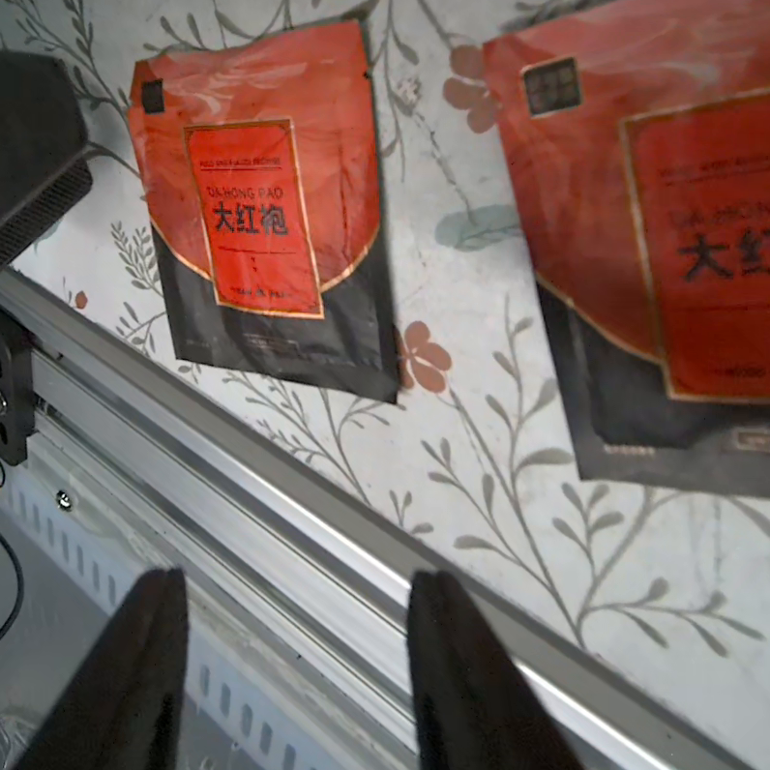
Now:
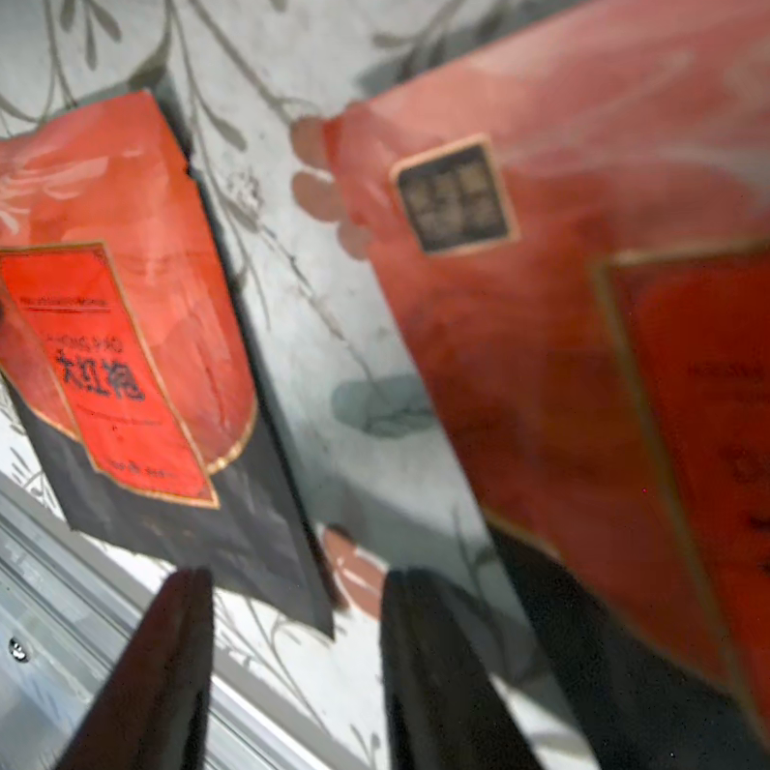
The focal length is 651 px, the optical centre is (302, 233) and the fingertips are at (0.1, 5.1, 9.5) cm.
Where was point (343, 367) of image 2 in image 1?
[451, 203]
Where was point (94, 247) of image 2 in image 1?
[281, 122]
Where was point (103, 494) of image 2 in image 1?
[217, 323]
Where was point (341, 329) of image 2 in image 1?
[455, 178]
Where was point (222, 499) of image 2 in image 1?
[328, 311]
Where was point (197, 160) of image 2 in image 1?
[377, 69]
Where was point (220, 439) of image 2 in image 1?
[339, 263]
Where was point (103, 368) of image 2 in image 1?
[259, 211]
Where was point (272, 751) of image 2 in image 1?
[311, 544]
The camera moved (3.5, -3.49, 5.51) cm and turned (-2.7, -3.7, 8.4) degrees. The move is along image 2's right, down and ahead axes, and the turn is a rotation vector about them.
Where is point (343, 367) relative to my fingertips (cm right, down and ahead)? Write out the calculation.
Same point in image 1: (451, 203)
Lens distortion: small
Corrected for the turn = (451, 203) rotated by (2.7, 3.7, -8.4) degrees = (488, 146)
Shift in y = 146 − 367 = -221 px
Pixels from centre = 146 − 233 = -87 px
Depth = (focal length × move down − pixels from centre × move ahead) ÷ shift = (651 × (-3.49) − (-87) × 5.51) ÷ (-221) = (-2271.99 − (-479.37)) ÷ (-221) = -1792.62 ÷ (-221) = 8.1 cm
Right of the camera = (x − centre x) × depth ÷ focal length = (343 − 302) × 8.1 ÷ 651 = 0.5 cm
Down from the camera = (y − centre y) × depth ÷ focal length = (367 − 233) × 8.1 ÷ 651 = 1.7 cm
Offset = (right, down, depth) − fingertips = (0.5, 1.7, 8.1) − (0.1, 5.1, 9.5) = (0.4, -3.4, -1.4) cm
Would the fingertips close on that exact spot? no
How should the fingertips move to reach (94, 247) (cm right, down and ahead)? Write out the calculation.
Same point in image 1: (281, 122)
Lens distortion: small
Corrected for the turn = (281, 122) rotated by (2.7, 3.7, -8.4) degrees = (305, 92)
Shift in x = 305 − 94 = 211 px
Pixels from centre = 305 − 302 = 3 px
Depth = (focal length × move right − pixels from centre × move ahead) ÷ shift = (651 × 3.5 − 3 × 5.51) ÷ 211 = (2278.5 − 16.53) ÷ 211 = 2261.97 ÷ 211 = 10.7 cm
Right of the camera = (x − centre x) × depth ÷ focal length = (94 − 302) × 10.7 ÷ 651 = -3.4 cm
Down from the camera = (y − centre y) × depth ÷ focal length = (247 − 233) × 10.7 ÷ 651 = 0.2 cm
Offset = (right, down, depth) − fingertips = (-3.4, 0.2, 10.7) − (0.1, 5.1, 9.5) = (-3.5, -4.9, 1.2) cm
Would the fingertips close on that exact spot? no
